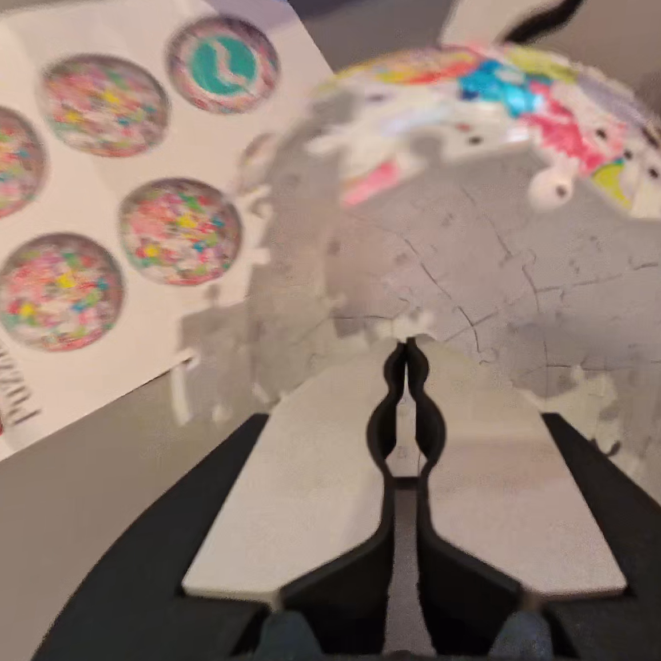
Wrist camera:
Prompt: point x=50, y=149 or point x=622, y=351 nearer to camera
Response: point x=622, y=351

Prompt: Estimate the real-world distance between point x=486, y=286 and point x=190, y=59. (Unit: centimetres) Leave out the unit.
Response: 18.4

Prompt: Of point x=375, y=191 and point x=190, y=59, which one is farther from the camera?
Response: point x=190, y=59

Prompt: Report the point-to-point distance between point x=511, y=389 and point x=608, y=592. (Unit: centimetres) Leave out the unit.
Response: 4.8

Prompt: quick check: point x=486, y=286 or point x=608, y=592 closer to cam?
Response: point x=608, y=592

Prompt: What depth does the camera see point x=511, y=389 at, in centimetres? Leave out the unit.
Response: 9.5

